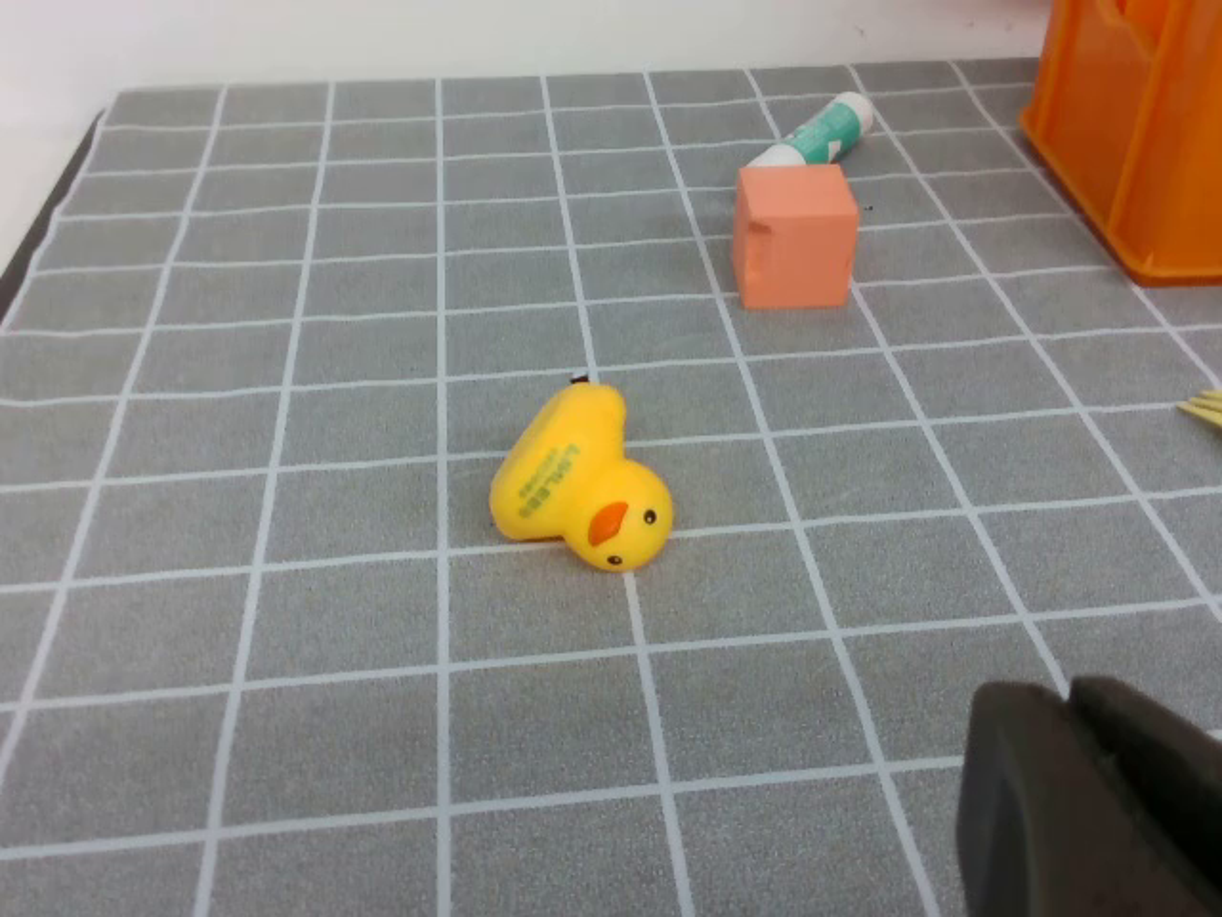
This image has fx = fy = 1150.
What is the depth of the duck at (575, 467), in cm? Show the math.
Physical size ≈ 4.5 cm
Edges: (513, 447), (671, 499)
Apparent size = sqrt((671 - 513)^2 + (499 - 447)^2) = 166 px
Distance = focal length * physical size / apparent size = 1150 * 4.5 / 166 = 31.2 cm
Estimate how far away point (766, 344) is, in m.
0.398
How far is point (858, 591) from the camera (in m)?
0.309
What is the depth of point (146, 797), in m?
0.261
